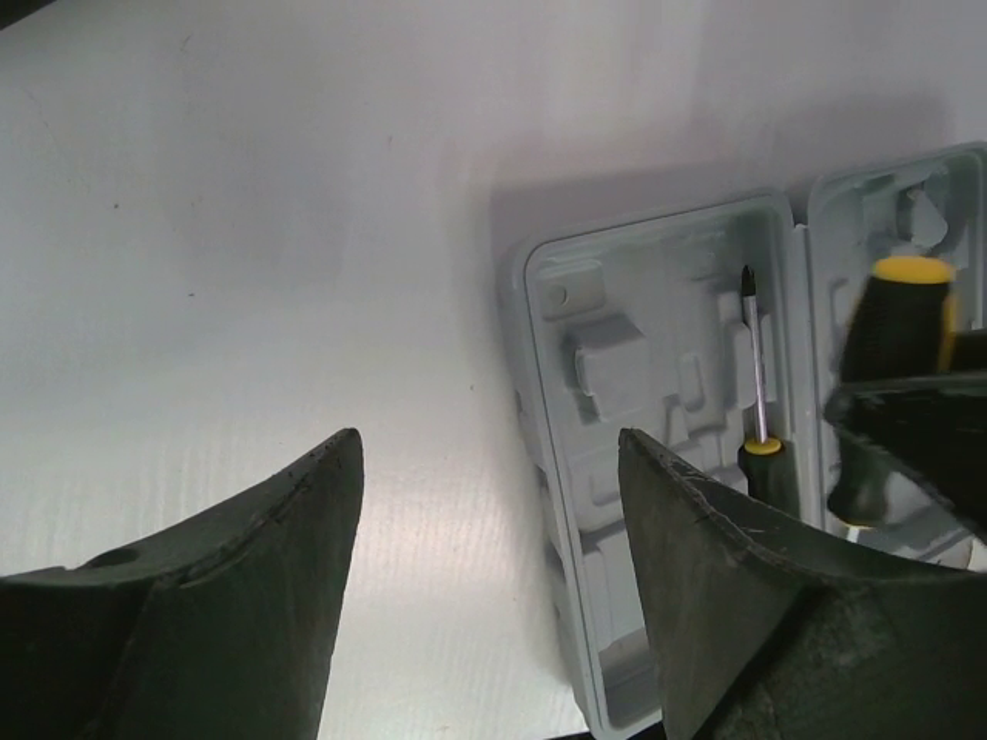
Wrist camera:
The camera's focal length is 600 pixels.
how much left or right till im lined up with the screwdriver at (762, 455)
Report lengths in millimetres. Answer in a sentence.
The horizontal offset in the image from the tool tip to the screwdriver at (762, 455) is 110 millimetres to the right.

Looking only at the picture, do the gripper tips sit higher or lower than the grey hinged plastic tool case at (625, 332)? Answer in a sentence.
In the picture, the gripper tips appear lower than the grey hinged plastic tool case at (625, 332).

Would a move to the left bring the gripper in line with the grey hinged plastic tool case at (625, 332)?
no

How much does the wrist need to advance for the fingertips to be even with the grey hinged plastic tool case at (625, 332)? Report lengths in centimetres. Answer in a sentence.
The grey hinged plastic tool case at (625, 332) lies ahead of the gripper tips, along the gripper axis, by 6.7 centimetres.

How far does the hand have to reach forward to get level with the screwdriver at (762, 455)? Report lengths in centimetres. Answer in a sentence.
In the pointing direction, the distance still to close between the jaws and the screwdriver at (762, 455) is 4.8 centimetres.

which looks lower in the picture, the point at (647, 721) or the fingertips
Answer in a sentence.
In the picture, the point at (647, 721) appears lower than the fingertips.

